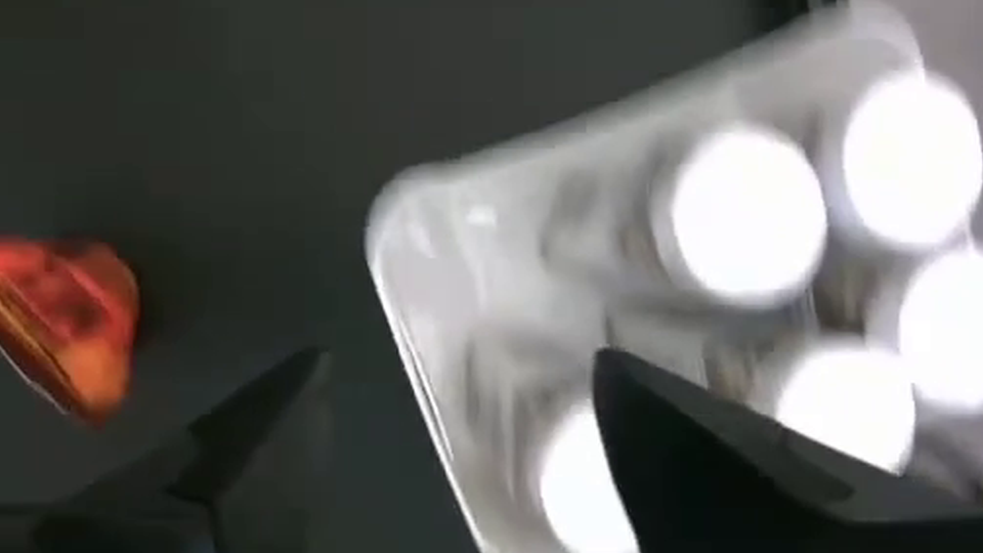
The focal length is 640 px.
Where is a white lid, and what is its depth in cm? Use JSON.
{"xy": [948, 305], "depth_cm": 17.9}
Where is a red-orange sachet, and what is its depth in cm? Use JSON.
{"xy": [75, 307], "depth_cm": 20.2}
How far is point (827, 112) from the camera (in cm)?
19.1
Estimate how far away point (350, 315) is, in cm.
27.7
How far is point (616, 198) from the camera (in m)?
0.211
